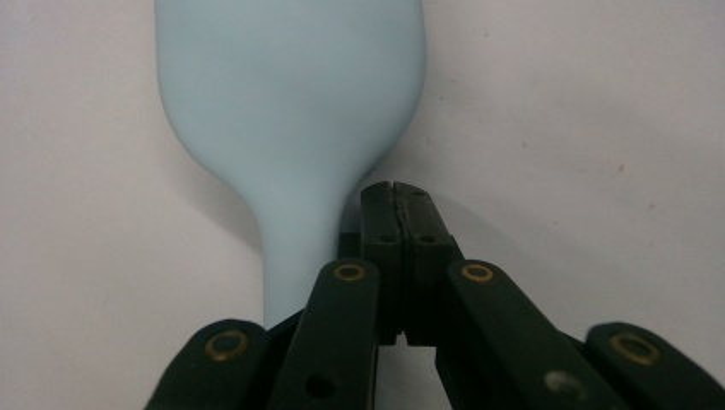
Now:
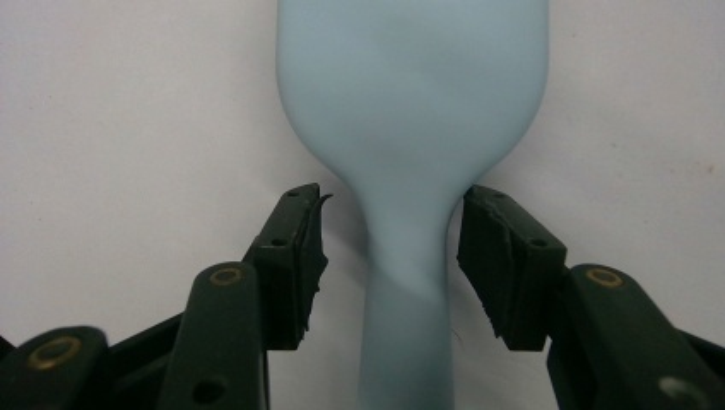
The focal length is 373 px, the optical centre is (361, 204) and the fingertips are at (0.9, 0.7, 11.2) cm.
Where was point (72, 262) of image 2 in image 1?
out of view
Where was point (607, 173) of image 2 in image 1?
[517, 172]
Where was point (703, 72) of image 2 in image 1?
[615, 70]
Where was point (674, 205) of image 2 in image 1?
[584, 205]
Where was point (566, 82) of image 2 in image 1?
[476, 82]
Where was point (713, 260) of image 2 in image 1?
[621, 259]
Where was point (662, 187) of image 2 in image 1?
[573, 186]
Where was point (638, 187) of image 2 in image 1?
[548, 186]
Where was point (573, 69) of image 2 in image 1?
[484, 68]
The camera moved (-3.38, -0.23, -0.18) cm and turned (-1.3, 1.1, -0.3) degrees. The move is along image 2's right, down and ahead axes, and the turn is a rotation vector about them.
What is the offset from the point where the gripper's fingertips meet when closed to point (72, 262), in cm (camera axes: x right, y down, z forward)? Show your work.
In image 1: out of view, so can't triangulate
Estimated depth ≈ 13.0 cm
Right of the camera = (x - centre x) * depth / focal length = (72 - 361) * 13.0 / 373 = -10.1 cm
Down from the camera = (y - centre y) * depth / focal length = (262 - 204) * 13.0 / 373 = 2.0 cm
Offset = (right, down, depth) - fingertips = (-10.1, 2.0, 13.0) - (0.9, 0.7, 11.2) = (-11.0, 1.3, 1.8) cm
Between the fingers? no
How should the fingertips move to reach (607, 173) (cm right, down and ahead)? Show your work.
In image 1: (517, 172)
Lens distortion: small
Without the rotation = (517, 172) rotated by (1.3, -1.1, 0.3) degrees = (509, 165)
Disparity in x = 509 - 607 = -98 px
Pixels from centre = 509 - 361 = 148 px
Depth = (focal length * move right - pixels from centre * move ahead) / disparity = (373 * (-3.38) - 148 * (-0.18)) / (-98) = (-1260.74 - (-26.64)) / (-98) = -1234.1 / (-98) = 12.6 cm
Right of the camera = (x - centre x) * depth / focal length = (607 - 361) * 12.6 / 373 = 8.3 cm
Down from the camera = (y - centre y) * depth / focal length = (173 - 204) * 12.6 / 373 = -1.0 cm
Offset = (right, down, depth) - fingertips = (8.3, -1.0, 12.6) - (0.9, 0.7, 11.2) = (7.4, -1.7, 1.4) cm
Between the fingers? no
